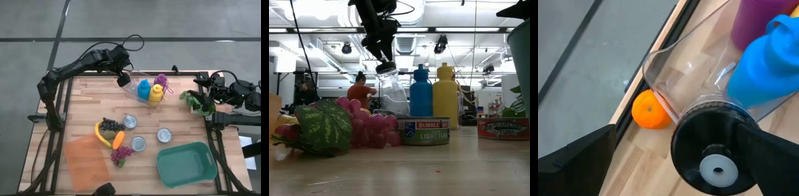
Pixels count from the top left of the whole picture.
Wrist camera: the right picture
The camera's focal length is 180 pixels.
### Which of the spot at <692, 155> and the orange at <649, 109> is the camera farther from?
the orange at <649, 109>

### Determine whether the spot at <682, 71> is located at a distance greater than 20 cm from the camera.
yes

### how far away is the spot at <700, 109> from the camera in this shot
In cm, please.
12.0 cm

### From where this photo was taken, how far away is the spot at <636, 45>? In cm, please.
135.6 cm

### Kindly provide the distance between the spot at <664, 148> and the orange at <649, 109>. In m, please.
0.089 m

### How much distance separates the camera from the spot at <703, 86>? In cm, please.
34.2 cm

